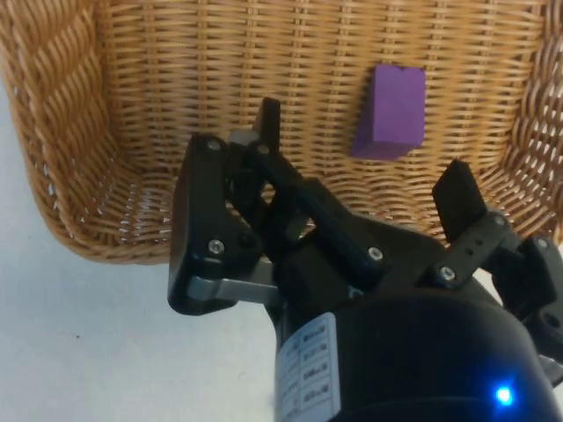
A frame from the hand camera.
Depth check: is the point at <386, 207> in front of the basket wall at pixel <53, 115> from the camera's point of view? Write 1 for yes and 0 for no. 0
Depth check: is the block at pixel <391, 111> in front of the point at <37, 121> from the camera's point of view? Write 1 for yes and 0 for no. 0
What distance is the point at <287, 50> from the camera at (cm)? Approximately 28.7 centimetres.
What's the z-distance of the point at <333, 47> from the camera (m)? About 0.288 metres from the camera.
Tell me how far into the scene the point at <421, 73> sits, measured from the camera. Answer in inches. 11.6 inches, roughly.
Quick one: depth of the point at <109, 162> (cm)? The camera is 30.4 centimetres from the point at <109, 162>.
